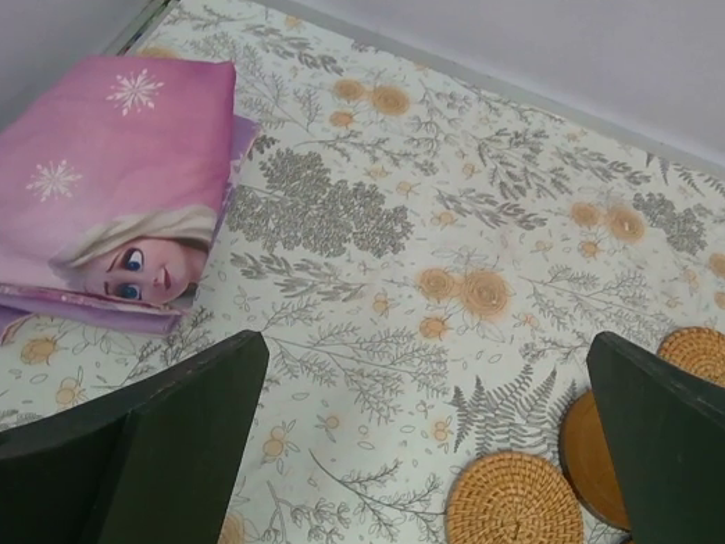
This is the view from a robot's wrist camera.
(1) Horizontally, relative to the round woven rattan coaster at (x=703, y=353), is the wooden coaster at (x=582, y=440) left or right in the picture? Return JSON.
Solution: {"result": "left"}
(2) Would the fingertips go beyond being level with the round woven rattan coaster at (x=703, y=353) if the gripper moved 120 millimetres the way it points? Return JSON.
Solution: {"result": false}
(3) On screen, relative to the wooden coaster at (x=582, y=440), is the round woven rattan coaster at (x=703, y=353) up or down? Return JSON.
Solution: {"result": "up"}
